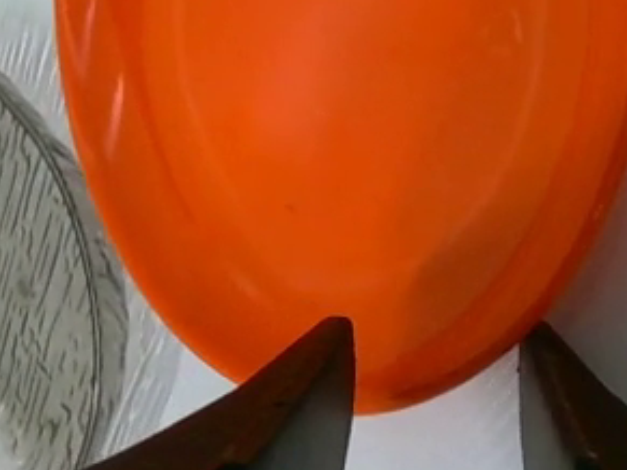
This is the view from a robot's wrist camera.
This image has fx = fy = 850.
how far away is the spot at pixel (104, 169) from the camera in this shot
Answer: Seen from the camera, the spot at pixel (104, 169) lies at a depth of 20.5cm.
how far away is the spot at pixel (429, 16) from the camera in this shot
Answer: Seen from the camera, the spot at pixel (429, 16) lies at a depth of 14.7cm.
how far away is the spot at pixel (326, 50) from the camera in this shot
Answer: Seen from the camera, the spot at pixel (326, 50) lies at a depth of 16.7cm.
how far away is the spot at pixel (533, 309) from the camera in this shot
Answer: Seen from the camera, the spot at pixel (533, 309) lies at a depth of 13.3cm.
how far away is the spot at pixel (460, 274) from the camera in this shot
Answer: Seen from the camera, the spot at pixel (460, 274) lies at a depth of 14.9cm.
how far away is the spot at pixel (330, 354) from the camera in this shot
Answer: Seen from the camera, the spot at pixel (330, 354) lies at a depth of 12.7cm.
